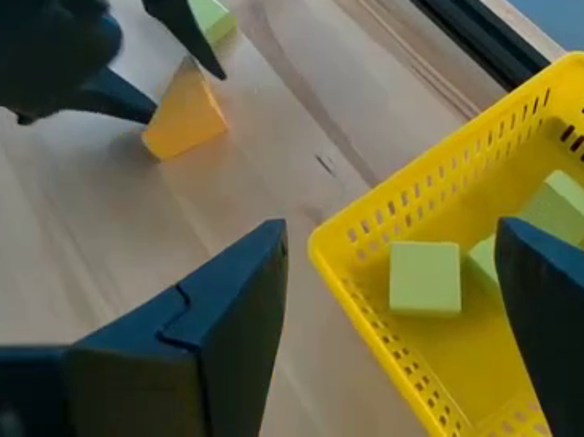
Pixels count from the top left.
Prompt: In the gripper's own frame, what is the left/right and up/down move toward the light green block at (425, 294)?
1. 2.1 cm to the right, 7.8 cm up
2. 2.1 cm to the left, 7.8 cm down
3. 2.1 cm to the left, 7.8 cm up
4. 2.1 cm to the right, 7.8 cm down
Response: 4. 2.1 cm to the right, 7.8 cm down

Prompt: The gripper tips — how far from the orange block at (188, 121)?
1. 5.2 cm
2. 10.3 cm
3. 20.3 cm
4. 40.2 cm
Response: 3. 20.3 cm

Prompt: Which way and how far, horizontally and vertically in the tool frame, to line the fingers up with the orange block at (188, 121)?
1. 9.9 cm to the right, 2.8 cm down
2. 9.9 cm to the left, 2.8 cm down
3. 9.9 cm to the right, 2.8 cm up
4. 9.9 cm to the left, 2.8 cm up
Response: 2. 9.9 cm to the left, 2.8 cm down

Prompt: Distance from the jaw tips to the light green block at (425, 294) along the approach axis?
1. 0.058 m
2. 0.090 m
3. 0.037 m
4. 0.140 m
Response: 2. 0.090 m

